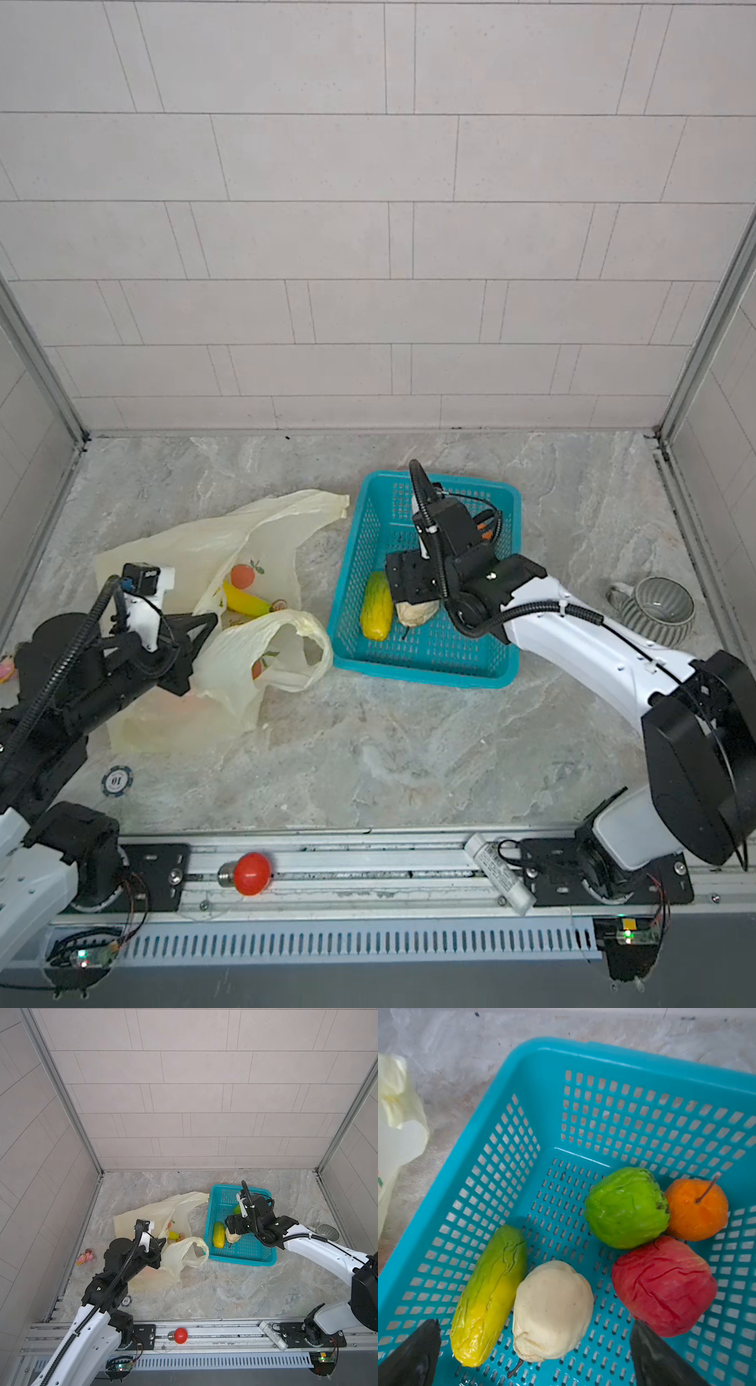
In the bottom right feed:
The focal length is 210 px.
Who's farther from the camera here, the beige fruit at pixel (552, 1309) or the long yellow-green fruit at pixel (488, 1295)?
the long yellow-green fruit
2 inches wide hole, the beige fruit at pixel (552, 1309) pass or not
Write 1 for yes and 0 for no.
0
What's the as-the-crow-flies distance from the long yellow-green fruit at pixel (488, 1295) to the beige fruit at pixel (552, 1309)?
6.2 centimeters
